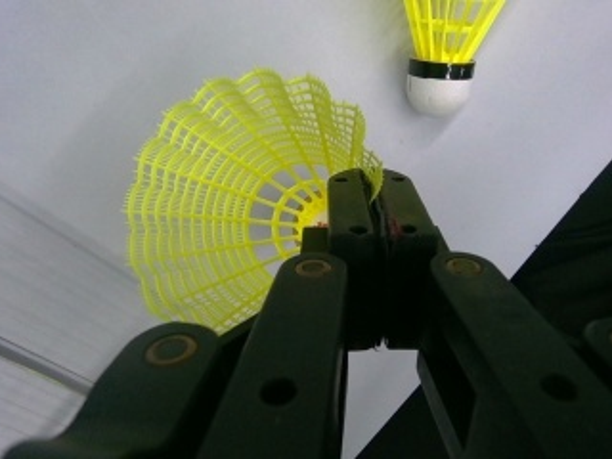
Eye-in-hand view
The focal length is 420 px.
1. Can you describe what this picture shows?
A black gripper pinches the edge of a yellow plastic shuttlecock's skirt, with another shuttlecock lying nearby on a pale surface.
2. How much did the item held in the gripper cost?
Can't tell from the photo.
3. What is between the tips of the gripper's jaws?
The edge of a shuttlecock's skirt.
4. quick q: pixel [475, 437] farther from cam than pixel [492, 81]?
no
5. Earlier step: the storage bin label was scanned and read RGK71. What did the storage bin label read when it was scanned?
The storage bin label read RGK71.
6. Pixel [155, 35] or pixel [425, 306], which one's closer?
pixel [425, 306]
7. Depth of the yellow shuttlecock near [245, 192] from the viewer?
16.5 cm
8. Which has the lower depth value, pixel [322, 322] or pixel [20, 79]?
pixel [322, 322]
